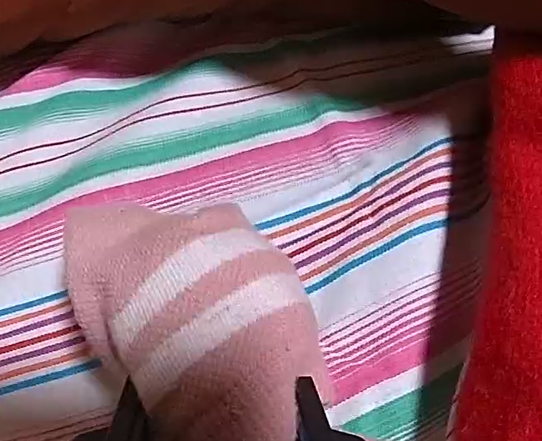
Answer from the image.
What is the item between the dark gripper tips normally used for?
Covering and warming a foot.
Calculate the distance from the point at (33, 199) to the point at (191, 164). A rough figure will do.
They're about 7 cm apart.
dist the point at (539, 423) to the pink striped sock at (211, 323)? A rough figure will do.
roughly 8 cm
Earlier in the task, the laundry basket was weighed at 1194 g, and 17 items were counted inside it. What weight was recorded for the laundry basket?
The laundry basket was recorded as weighing 1194 g.
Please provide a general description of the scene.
A pink sock with white stripes lies on a white cloth with multicoloured stripes, with dark gripper tips at the bottom of the view. A fuzzy red material runs along the right edge, and a brownish surface crosses the top. Shadows fall across parts of the cloth.
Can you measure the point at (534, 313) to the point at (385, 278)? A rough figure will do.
About 6 cm.
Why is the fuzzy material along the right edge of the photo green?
The fuzzy material along the right edge is red, not green.
